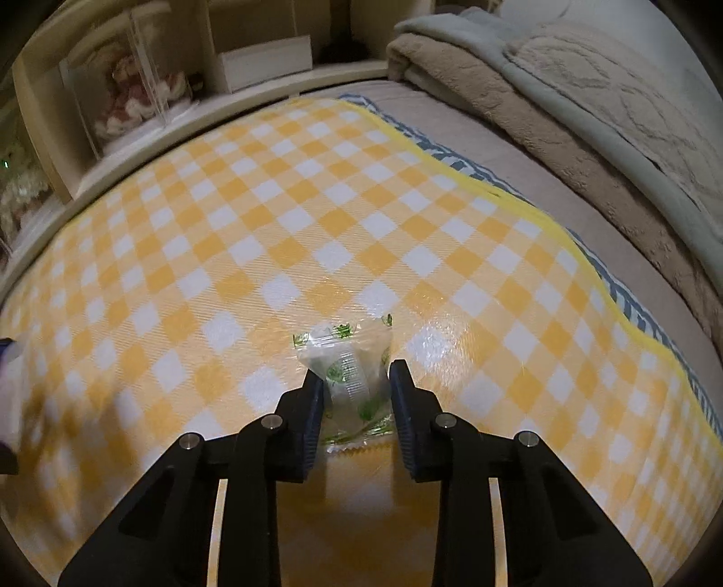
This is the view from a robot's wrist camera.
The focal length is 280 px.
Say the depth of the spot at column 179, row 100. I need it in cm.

26.9 centimeters

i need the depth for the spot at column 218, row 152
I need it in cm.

20.3 centimeters

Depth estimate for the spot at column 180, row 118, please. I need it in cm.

27.1 centimeters

